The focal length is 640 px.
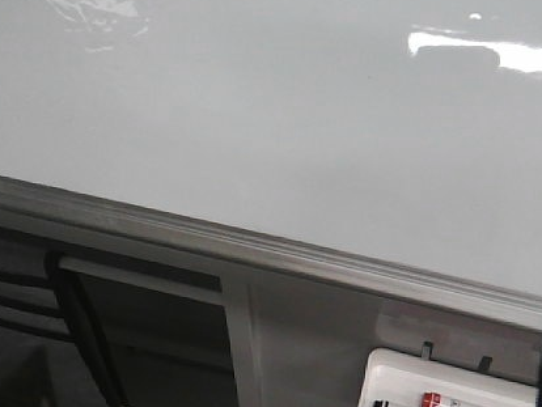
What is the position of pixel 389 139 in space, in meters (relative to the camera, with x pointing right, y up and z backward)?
(0.060, 0.032, -0.322)

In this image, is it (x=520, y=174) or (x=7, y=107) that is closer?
(x=520, y=174)

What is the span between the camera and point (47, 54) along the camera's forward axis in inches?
14.47

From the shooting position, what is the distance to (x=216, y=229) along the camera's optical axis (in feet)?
1.184

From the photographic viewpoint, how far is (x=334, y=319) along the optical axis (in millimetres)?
447

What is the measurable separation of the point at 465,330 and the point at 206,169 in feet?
0.559

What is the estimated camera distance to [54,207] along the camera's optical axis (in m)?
0.385

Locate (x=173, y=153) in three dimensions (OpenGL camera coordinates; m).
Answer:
(-0.054, 0.028, -0.359)

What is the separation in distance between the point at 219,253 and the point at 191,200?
3.3cm

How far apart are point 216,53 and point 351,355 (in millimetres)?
251

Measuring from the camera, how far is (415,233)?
330 mm

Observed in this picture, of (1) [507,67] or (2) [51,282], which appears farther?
(2) [51,282]

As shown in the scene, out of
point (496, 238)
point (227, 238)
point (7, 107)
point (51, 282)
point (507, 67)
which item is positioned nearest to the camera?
point (507, 67)

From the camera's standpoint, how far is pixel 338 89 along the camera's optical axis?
0.324 m

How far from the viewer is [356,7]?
1.023 ft

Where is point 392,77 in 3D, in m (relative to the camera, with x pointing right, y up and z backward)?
(0.060, 0.062, -0.315)

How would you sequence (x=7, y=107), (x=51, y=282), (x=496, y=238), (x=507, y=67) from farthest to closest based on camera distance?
(x=51, y=282)
(x=7, y=107)
(x=496, y=238)
(x=507, y=67)

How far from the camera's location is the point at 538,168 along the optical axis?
0.305 m

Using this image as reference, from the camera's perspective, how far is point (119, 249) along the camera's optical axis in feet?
1.322

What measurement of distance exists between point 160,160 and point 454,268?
171 millimetres

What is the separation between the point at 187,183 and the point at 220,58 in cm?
7.2

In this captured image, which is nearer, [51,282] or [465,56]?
[465,56]

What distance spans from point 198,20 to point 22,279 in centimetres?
29.0
